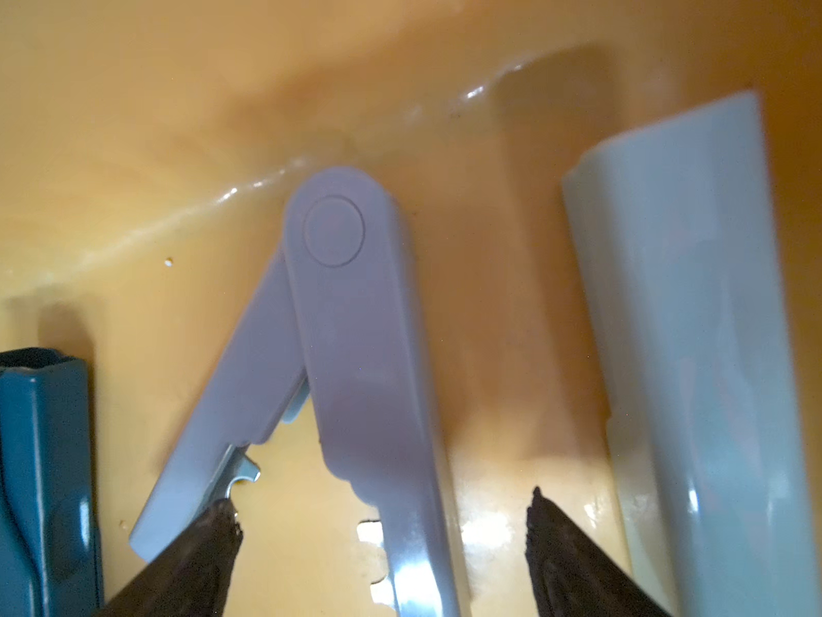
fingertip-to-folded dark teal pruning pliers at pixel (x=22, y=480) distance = 133 millimetres
